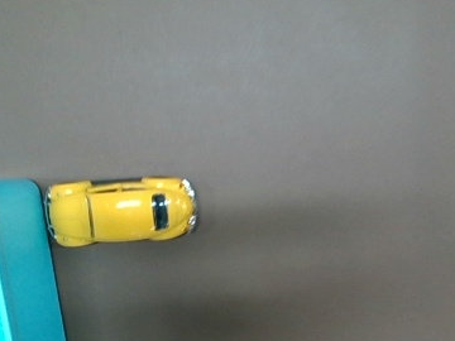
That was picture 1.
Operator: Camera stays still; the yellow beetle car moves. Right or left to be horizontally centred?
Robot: Right
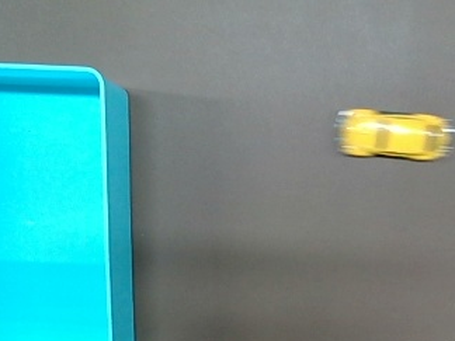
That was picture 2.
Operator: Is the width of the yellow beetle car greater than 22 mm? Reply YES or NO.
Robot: YES
